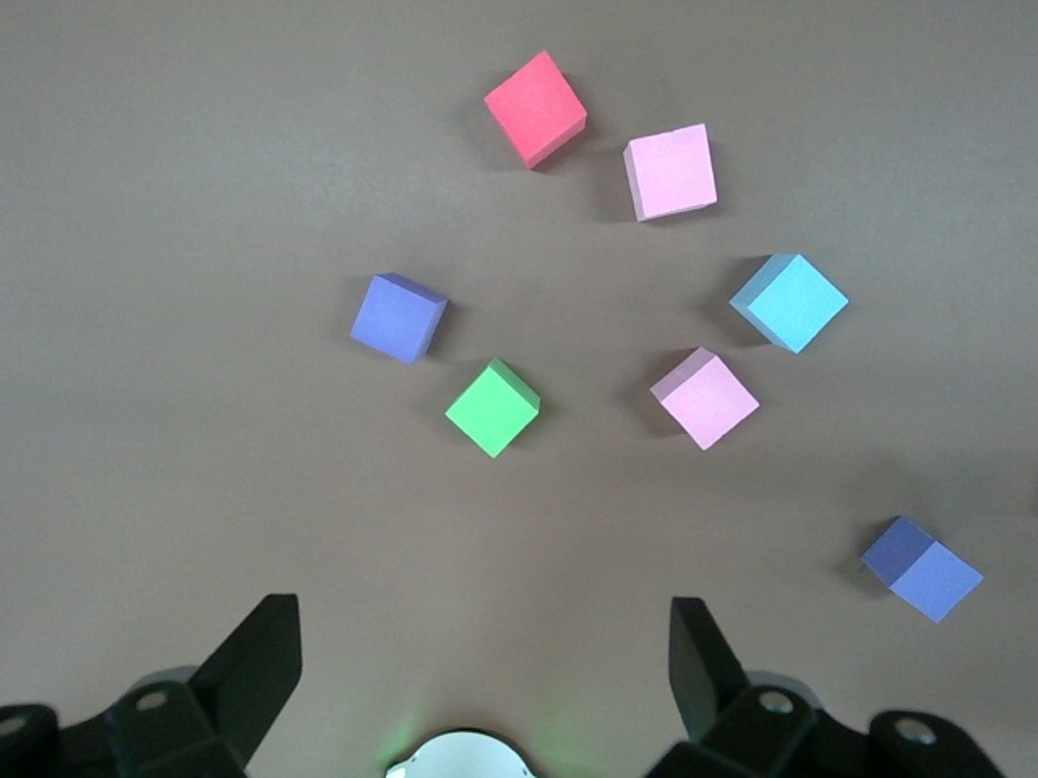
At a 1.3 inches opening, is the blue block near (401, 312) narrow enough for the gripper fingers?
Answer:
No.
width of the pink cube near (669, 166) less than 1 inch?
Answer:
No.
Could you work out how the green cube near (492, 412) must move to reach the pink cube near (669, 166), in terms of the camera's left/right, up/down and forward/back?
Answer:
5.7 inches right; 7.9 inches up; 2.0 inches back.
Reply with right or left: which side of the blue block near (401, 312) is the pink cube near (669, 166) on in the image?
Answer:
Right.
